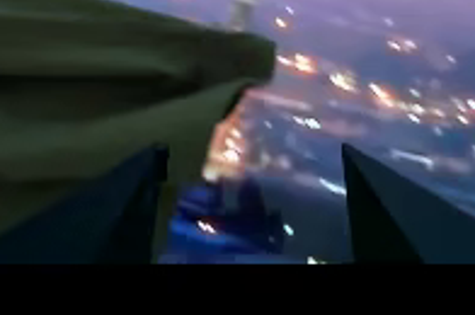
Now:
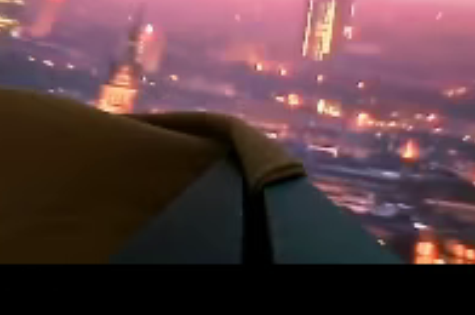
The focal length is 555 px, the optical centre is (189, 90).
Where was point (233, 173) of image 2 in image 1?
on the gripper
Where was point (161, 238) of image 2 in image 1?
on the gripper
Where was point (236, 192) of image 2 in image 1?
on the gripper
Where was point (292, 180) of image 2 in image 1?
on the gripper
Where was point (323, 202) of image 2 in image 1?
on the gripper
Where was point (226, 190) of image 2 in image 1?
on the gripper
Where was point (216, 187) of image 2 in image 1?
on the gripper
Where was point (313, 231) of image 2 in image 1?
on the gripper
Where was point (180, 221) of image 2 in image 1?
on the gripper
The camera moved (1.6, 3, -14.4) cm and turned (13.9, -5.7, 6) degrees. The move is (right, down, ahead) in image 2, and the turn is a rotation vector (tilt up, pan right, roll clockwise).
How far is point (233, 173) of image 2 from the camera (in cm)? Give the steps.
In image 1: it moves with the camera, so can't triangulate
Depth ≈ 14.1 cm
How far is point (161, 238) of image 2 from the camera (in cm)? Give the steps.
In image 1: it moves with the camera, so can't triangulate
Depth ≈ 10.7 cm
